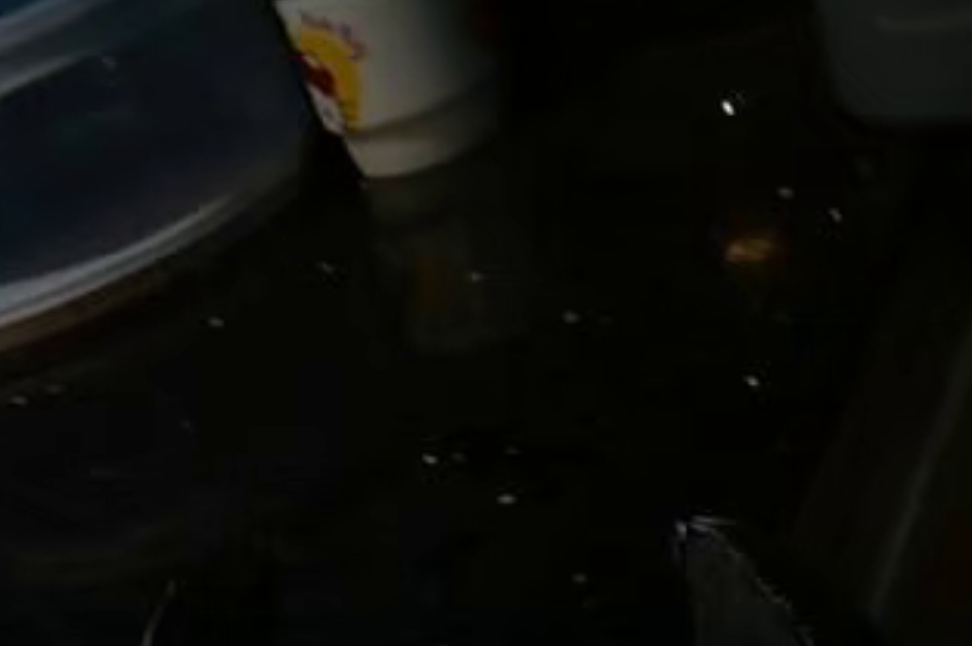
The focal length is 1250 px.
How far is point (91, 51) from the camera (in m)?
0.497
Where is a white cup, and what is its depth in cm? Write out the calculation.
Pixel: (383, 29)
Edges: (312, 89), (484, 26)
Size in the image = sqrt((484 - 312)^2 + (89 - 26)^2) = 183 px
Physical size ≈ 7.6 cm
Depth = focal length * physical size / size in the image = 1250 * 7.6 / 183 = 51.9 cm
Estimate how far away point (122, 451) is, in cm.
38.7
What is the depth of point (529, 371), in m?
0.330
